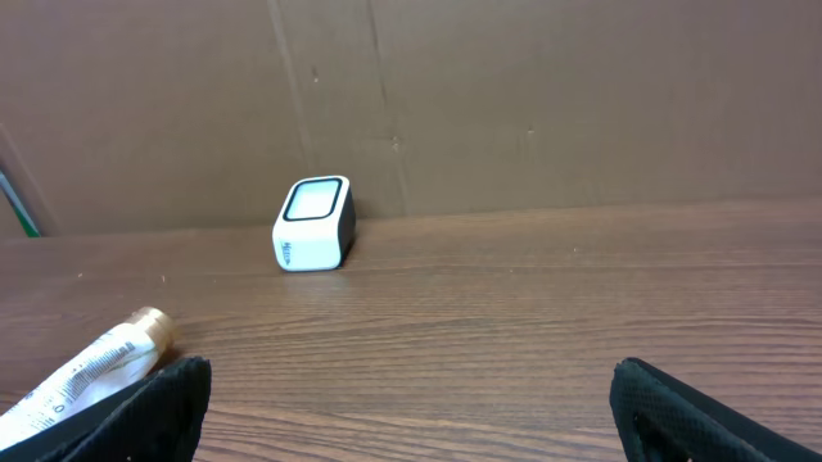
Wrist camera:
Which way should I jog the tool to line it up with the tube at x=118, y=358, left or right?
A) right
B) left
B
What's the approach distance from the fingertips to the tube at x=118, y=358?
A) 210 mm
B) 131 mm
A
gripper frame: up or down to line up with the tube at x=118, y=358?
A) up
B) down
B
